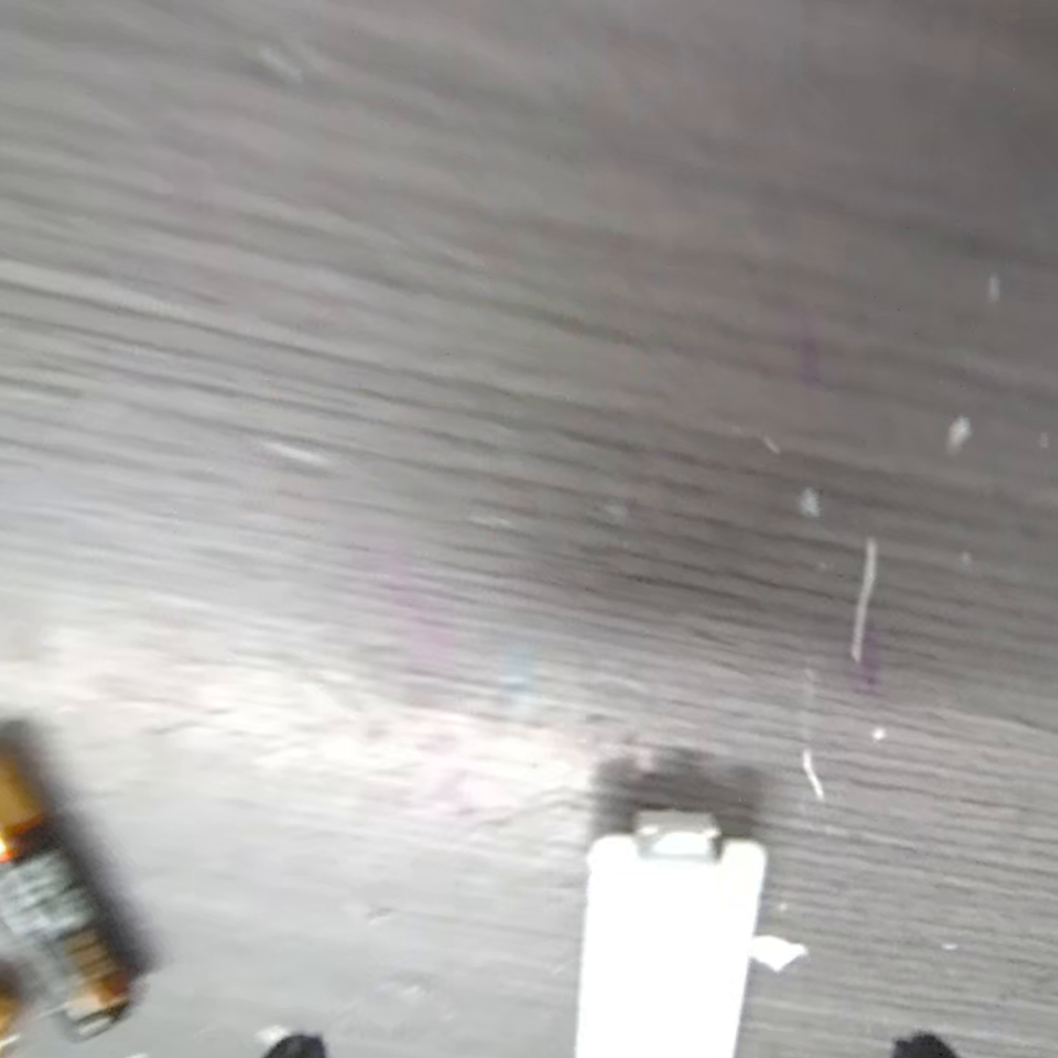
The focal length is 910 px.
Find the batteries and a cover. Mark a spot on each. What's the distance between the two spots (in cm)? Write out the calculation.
Batteries: at (34, 888), depth ≈ 13.1 cm
Cover: at (668, 978), depth ≈ 13.9 cm
Difference in the image plane ≈ 9.3 cm
Depth difference = 13.9 − 13.1 = 0.8 cm
Straight-line distance = √(difference in the image plane² + depth difference²) = √(9.3² + 0.8²) = 9.3 cm
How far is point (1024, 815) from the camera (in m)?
0.141
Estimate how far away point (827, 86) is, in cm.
11.0
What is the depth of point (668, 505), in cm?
12.5
